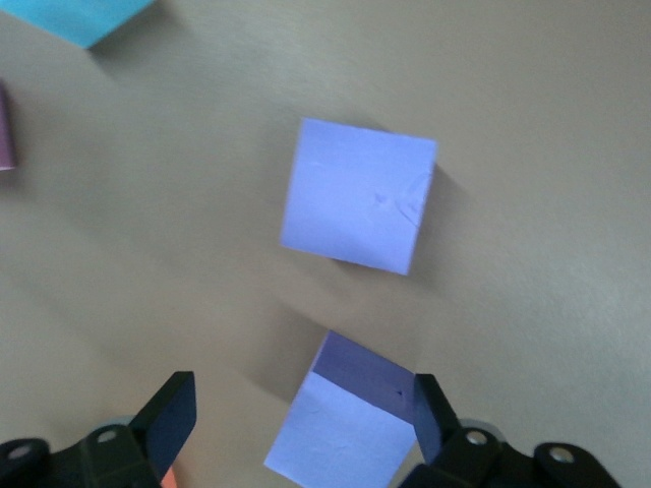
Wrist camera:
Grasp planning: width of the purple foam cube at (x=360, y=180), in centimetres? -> 6.1 cm
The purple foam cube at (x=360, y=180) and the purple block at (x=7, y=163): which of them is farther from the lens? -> The purple block
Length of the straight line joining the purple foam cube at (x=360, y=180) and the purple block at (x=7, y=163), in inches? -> 10.1 in
